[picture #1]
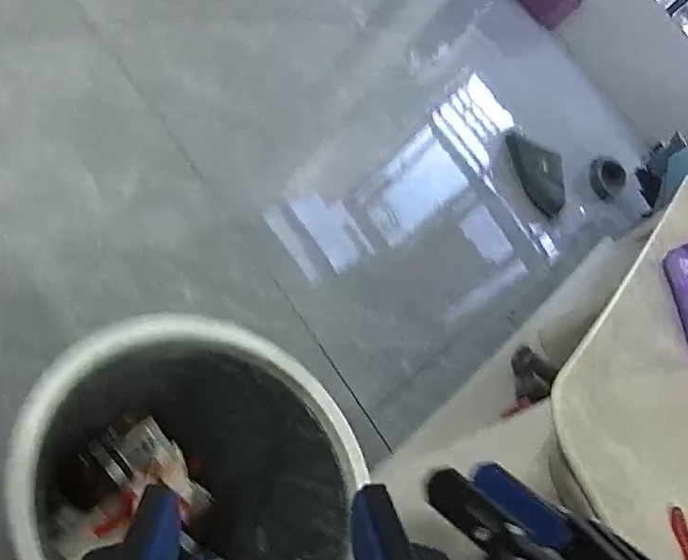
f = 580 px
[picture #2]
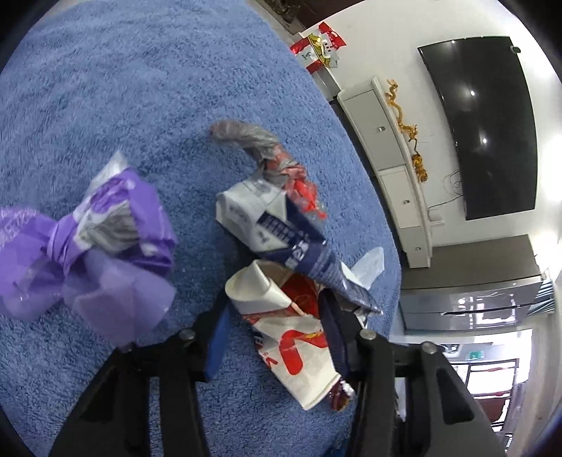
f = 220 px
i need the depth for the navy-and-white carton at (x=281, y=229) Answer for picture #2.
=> 90 mm
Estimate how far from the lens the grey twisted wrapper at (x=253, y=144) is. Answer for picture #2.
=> 106 mm
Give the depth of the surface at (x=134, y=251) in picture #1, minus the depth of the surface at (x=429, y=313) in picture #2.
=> -1163 mm
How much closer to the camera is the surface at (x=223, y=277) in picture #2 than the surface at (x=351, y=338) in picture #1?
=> 721 mm
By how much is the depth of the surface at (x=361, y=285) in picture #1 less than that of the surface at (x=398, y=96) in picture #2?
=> 254 mm
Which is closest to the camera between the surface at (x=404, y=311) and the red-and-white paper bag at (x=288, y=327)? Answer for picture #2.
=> The red-and-white paper bag at (x=288, y=327)
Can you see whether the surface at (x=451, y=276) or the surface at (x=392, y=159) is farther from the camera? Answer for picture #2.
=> The surface at (x=451, y=276)
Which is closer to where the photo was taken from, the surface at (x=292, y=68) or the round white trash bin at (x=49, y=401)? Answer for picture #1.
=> The round white trash bin at (x=49, y=401)
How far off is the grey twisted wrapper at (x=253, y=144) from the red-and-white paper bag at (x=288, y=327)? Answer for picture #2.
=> 105 mm
